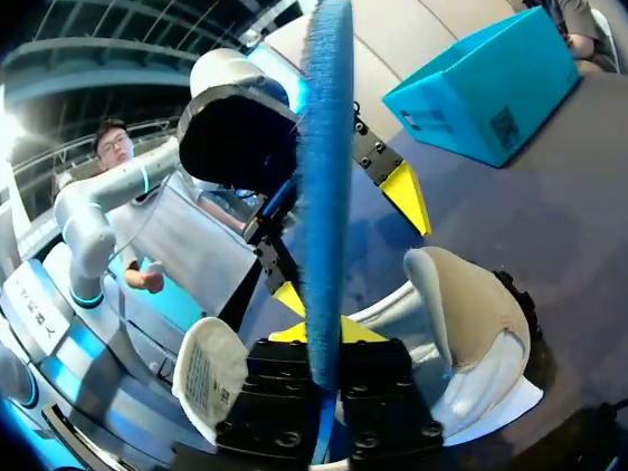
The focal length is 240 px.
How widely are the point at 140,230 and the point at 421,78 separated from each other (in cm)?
112.4

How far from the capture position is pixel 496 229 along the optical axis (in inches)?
7.12

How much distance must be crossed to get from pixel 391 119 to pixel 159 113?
5.416m

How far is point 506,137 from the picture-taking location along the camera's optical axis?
0.199 m

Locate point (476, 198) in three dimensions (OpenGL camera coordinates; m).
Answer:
(0.195, 0.045, -0.232)

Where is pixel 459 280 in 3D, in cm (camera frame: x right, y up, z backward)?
(5.0, -1.6, -7.0)

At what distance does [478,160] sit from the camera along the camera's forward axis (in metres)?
0.270

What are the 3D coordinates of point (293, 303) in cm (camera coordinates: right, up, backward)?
(-1.4, -4.6, -15.4)

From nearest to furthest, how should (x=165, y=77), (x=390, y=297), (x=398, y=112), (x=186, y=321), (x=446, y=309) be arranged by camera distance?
1. (x=446, y=309)
2. (x=390, y=297)
3. (x=398, y=112)
4. (x=186, y=321)
5. (x=165, y=77)

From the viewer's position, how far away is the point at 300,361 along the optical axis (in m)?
0.072

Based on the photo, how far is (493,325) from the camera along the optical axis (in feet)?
0.193

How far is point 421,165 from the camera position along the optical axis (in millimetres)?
409

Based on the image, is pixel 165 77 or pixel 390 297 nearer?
pixel 390 297

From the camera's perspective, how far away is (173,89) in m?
4.037

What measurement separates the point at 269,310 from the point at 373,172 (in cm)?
45.3

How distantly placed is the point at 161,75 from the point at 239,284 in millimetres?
5232

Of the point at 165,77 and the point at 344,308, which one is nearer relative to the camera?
the point at 344,308

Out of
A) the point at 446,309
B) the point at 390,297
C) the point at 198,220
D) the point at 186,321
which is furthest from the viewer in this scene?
the point at 186,321

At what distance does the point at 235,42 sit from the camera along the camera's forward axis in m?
4.101

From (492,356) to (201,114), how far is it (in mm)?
179

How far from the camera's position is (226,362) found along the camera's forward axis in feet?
0.384

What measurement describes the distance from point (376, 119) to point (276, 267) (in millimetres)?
1880

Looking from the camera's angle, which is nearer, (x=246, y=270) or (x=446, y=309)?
(x=446, y=309)
